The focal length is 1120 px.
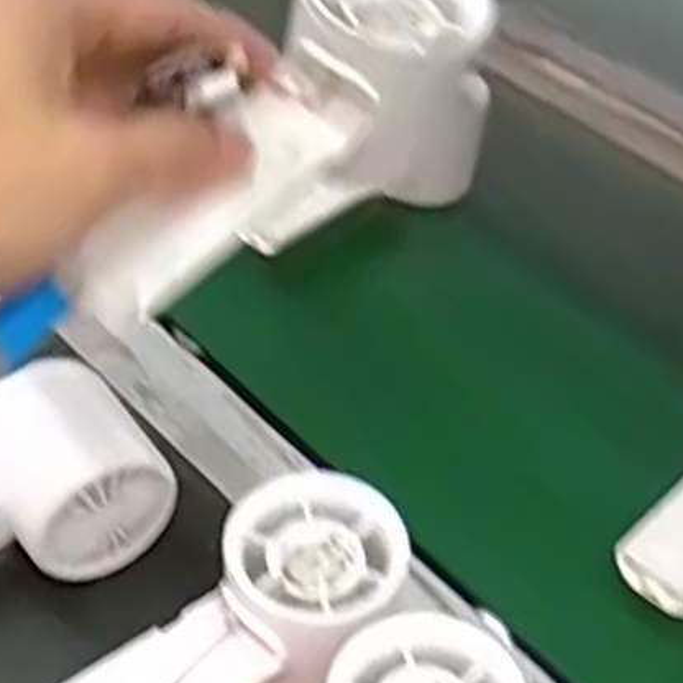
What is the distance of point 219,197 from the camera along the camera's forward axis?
31.2 centimetres

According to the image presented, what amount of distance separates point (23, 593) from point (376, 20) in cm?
22.7

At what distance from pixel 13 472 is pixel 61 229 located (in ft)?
0.474

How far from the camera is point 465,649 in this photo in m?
0.328

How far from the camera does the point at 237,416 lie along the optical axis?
18.58 inches

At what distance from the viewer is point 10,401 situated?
1.288 ft

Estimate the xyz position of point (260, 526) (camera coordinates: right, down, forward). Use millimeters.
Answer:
(-26, 60, 360)

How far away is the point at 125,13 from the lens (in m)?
0.291

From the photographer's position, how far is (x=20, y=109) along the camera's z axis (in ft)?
0.821

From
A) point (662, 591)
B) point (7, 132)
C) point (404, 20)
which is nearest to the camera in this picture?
point (7, 132)

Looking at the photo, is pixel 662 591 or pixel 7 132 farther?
pixel 662 591

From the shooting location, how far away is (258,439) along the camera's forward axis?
0.465 meters

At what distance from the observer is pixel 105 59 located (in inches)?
11.61

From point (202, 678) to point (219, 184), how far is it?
0.482 feet

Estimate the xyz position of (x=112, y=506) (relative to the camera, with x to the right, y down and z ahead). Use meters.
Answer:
(-0.078, 0.057, 0.384)

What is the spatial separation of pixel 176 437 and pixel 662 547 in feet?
0.636

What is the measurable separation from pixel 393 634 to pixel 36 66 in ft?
0.605

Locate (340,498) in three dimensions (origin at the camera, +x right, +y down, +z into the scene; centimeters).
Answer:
(0.0, 5.3, 37.1)

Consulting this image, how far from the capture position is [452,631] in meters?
0.329

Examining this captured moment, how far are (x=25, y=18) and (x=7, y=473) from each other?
18.0 cm

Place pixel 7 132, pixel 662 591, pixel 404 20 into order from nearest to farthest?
pixel 7 132 → pixel 404 20 → pixel 662 591
